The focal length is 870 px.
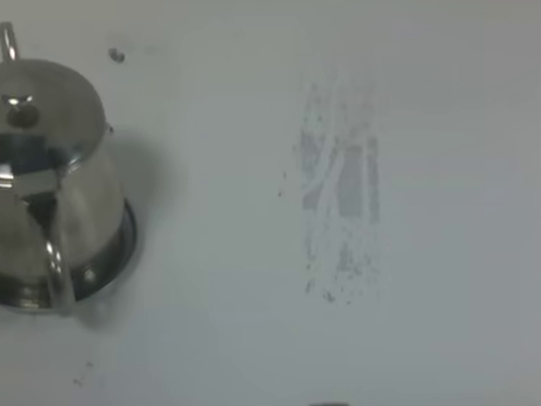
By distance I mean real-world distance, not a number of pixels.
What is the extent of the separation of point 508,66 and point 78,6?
279mm

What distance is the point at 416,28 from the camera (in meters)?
0.588

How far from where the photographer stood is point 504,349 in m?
0.429

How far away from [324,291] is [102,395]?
12.2 centimetres

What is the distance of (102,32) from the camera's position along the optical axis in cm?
56.3

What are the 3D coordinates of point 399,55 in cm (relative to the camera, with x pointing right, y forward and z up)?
(8.1, 56.9, 9.4)

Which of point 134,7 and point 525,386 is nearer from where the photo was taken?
point 525,386

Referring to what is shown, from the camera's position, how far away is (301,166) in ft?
1.632

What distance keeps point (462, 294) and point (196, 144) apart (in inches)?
6.66

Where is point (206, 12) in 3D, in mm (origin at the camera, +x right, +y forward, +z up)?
(-43, 583, 126)

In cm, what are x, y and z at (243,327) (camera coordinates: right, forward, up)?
(-1.3, 42.4, -6.1)

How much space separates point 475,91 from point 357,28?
8.9 centimetres

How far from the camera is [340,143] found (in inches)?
20.16

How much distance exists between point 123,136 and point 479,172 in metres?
0.204

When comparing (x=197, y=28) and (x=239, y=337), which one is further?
(x=197, y=28)

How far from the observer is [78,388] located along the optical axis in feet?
1.295

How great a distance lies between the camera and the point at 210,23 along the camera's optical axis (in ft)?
1.889

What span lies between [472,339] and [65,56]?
29.7cm

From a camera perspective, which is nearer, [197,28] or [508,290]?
[508,290]

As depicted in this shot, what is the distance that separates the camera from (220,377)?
40.4 centimetres

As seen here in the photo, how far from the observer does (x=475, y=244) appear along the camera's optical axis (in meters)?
0.470
